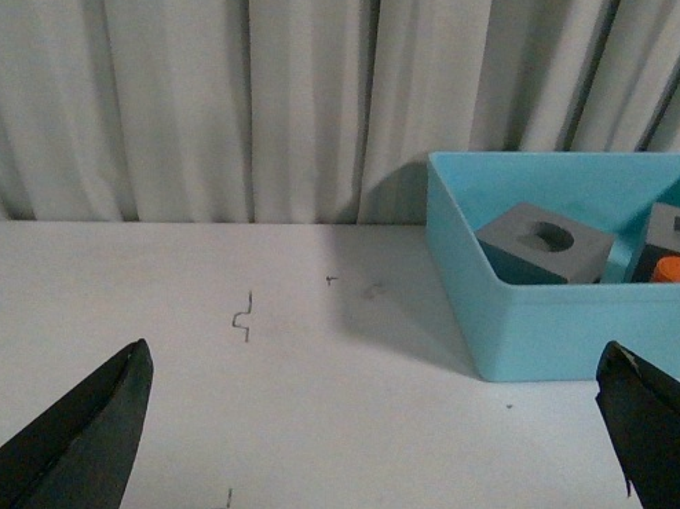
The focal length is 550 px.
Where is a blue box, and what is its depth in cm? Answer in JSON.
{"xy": [529, 333], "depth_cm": 40.6}
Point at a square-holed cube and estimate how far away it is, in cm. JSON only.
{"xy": [532, 245], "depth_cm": 46.3}
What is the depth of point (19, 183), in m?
0.618
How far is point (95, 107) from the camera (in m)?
0.561
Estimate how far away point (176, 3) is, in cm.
49.4
